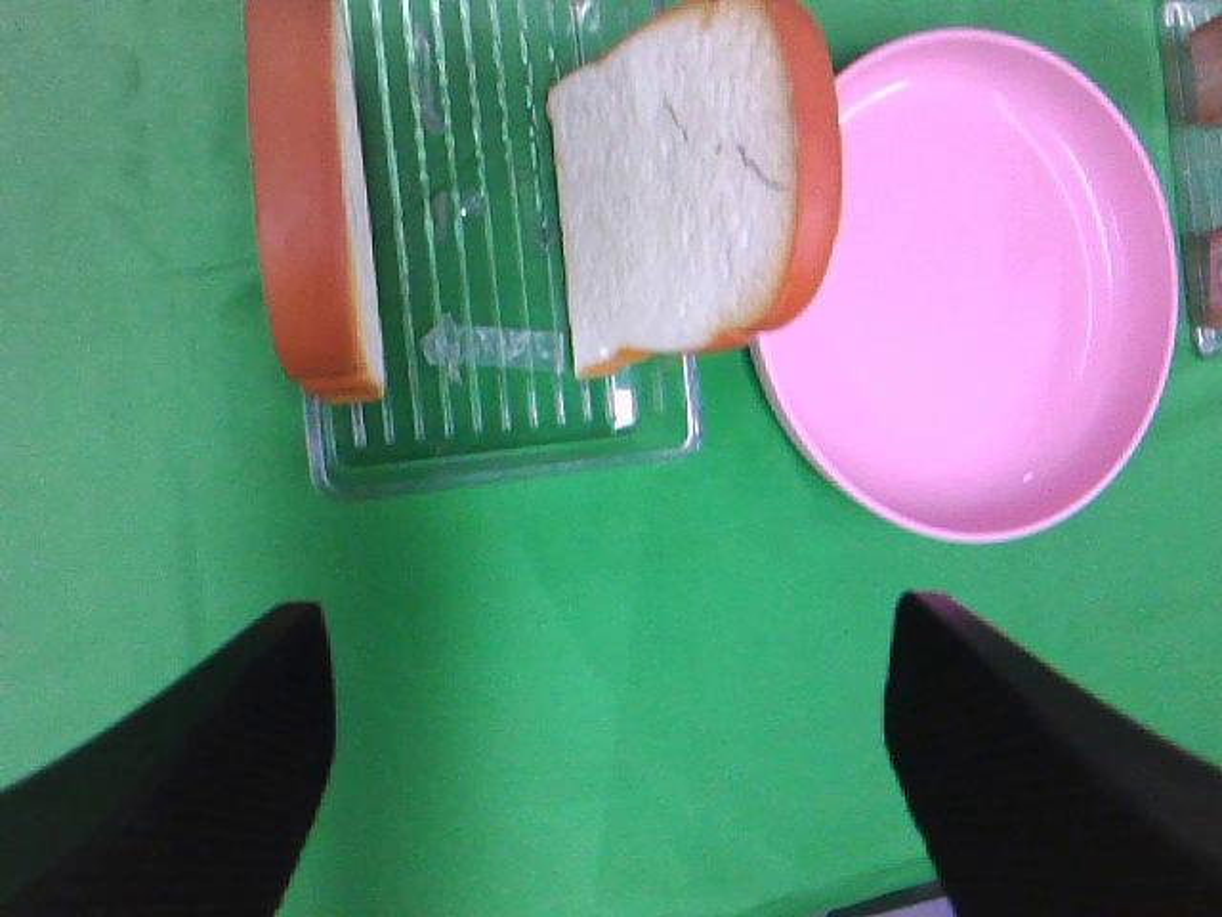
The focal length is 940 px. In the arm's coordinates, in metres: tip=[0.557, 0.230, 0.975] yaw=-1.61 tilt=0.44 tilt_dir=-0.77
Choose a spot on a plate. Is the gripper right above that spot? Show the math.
Plate: pixel (969, 377)
Where the gripper would land: (398, 474)
Error right in the picture: about 0.251 m
Error up in the picture: about 0.040 m
Picture right, in the arm's axes = (cos(yaw), sin(yaw)) = (cos(-1.61), sin(-1.61)) = (-0.039, -0.999)
Picture up, in the arm's axes = (-sin(yaw), cos(yaw)) = (0.999, -0.039)
Move = error right * picture right + error up * picture up = 0.251 * (-0.039, -0.999) + 0.040 * (0.999, -0.039) = (0.030, -0.252) m
Goal = tip + move = (0.557, 0.230) + (0.030, -0.252) = (0.587, -0.022) m
Length of the move = sqrt(0.030^2 + (-0.252)^2) = 0.254 m
Lined up (within 0.02 m)? 0.254 >= 0.02, so no
